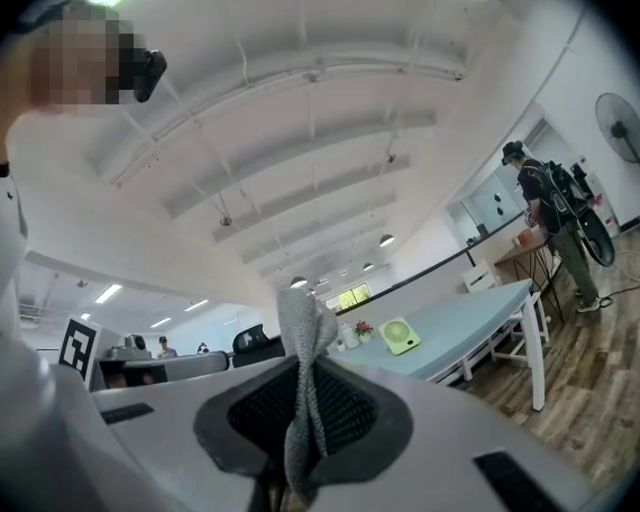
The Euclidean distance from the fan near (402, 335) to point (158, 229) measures 3.48m.
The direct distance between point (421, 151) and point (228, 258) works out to 5.85m.
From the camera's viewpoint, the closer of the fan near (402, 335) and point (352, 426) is point (352, 426).
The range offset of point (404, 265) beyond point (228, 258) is 1.98m.
